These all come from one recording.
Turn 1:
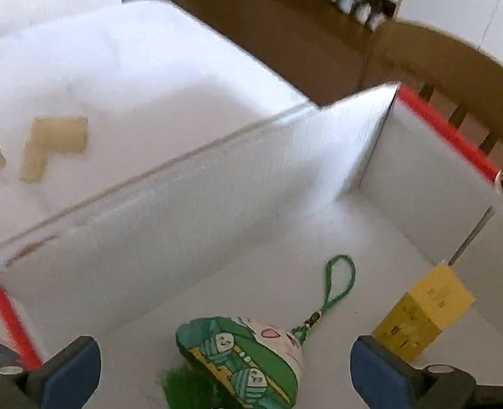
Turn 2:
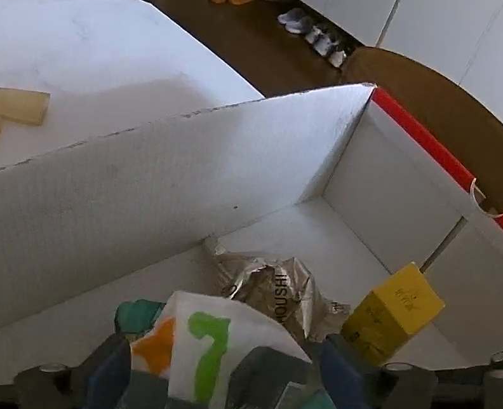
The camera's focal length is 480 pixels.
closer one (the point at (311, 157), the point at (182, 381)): point at (182, 381)
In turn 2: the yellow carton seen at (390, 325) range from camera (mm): 231
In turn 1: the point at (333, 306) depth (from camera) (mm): 325
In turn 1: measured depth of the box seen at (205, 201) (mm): 265
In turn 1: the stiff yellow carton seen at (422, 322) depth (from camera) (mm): 253
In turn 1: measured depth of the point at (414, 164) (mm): 333
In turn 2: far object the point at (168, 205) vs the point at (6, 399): point at (168, 205)
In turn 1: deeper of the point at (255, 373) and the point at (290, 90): point at (290, 90)
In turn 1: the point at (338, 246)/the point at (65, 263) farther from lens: point at (338, 246)
